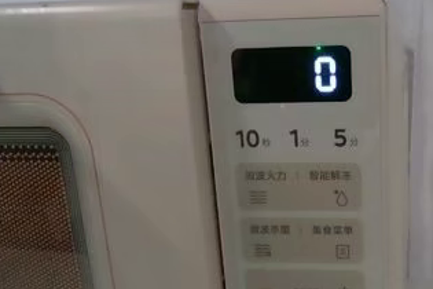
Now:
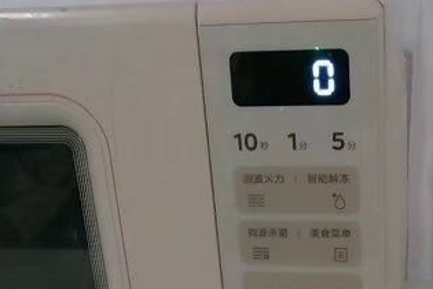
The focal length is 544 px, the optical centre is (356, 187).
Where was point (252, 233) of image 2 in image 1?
[254, 230]
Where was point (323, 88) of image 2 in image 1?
[325, 85]
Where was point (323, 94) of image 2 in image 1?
[325, 91]
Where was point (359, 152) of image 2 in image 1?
[361, 148]
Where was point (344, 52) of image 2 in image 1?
[346, 49]
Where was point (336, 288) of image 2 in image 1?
[338, 285]
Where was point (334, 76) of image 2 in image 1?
[336, 73]
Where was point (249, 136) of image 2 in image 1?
[251, 133]
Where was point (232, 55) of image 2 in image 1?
[234, 52]
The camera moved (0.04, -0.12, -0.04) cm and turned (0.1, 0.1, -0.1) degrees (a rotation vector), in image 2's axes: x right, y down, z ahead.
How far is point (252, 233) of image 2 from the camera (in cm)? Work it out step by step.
Match in image 1: (254, 230)
Lens distortion: small
Without the rotation = (254, 230) rotated by (-0.1, -0.1, 0.1) degrees = (253, 231)
Shift in y = 231 - 233 = -2 px, too small to triangulate
Depth by eye ≈ 25.7 cm
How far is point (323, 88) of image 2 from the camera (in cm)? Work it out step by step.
Match in image 1: (325, 85)
Lens distortion: small
Without the rotation = (325, 85) rotated by (-0.1, -0.1, 0.1) degrees = (324, 86)
Shift in y = 86 - 88 = -2 px, too small to triangulate
Depth by eye ≈ 23.5 cm
